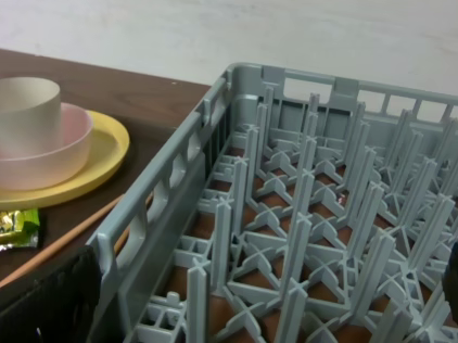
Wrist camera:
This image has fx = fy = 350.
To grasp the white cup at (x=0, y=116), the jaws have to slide left.
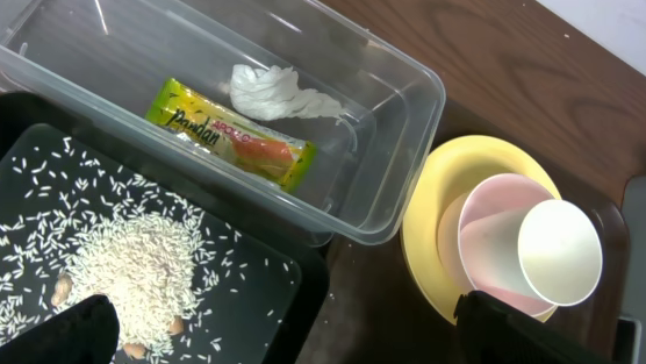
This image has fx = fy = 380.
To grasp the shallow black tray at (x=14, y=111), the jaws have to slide left.
